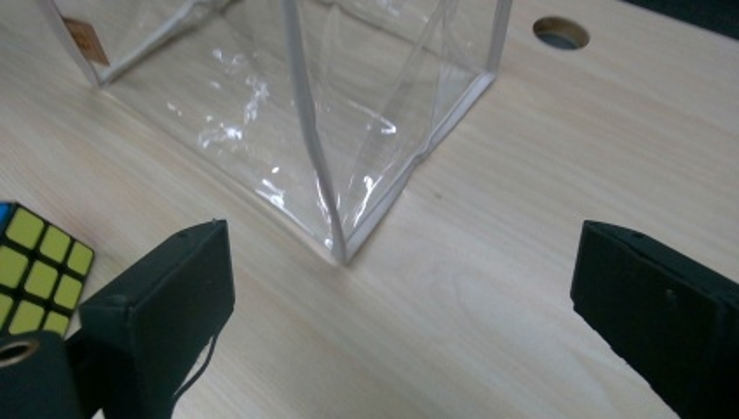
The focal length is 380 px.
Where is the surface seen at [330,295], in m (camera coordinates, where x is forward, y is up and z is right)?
(0.209, -0.048, -0.021)

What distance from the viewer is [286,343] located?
0.20 m

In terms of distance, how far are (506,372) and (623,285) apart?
0.14m

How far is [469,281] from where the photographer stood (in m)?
0.21

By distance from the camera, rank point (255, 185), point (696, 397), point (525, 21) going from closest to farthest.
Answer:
point (696, 397) < point (255, 185) < point (525, 21)

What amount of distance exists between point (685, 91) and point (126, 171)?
42.4 centimetres

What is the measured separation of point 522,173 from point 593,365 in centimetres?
12.2

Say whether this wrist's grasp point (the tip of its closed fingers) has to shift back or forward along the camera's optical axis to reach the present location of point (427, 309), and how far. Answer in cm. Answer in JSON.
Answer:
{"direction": "forward", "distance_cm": 9.4}

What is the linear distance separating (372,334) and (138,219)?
0.16 meters

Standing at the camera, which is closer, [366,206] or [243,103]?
[366,206]

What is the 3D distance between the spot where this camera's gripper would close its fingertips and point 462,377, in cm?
11.6

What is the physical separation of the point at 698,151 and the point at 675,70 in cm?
9.0

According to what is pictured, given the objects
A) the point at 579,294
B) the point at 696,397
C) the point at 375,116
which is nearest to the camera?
the point at 696,397

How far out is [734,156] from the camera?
10.52 inches

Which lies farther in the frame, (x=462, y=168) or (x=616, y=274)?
(x=462, y=168)

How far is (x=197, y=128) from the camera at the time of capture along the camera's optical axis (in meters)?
0.27

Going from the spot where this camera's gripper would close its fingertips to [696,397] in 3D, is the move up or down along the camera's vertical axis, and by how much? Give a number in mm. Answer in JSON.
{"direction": "down", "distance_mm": 24}

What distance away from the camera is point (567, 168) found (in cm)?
25.8

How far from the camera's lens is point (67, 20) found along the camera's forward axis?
0.24 m

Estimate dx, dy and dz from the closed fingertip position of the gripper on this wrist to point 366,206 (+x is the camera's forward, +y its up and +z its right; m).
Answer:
(0.127, 0.008, -0.010)

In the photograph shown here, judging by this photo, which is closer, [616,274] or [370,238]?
[616,274]

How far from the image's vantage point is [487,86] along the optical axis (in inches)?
11.69

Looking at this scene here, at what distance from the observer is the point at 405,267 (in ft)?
0.72

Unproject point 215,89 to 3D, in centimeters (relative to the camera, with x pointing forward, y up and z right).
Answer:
(29.1, 9.2, -11.8)

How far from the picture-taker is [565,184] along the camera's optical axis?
0.824 ft

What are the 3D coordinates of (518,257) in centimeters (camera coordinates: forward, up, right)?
(22.3, -2.9, 8.8)

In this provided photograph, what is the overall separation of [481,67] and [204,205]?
238 mm
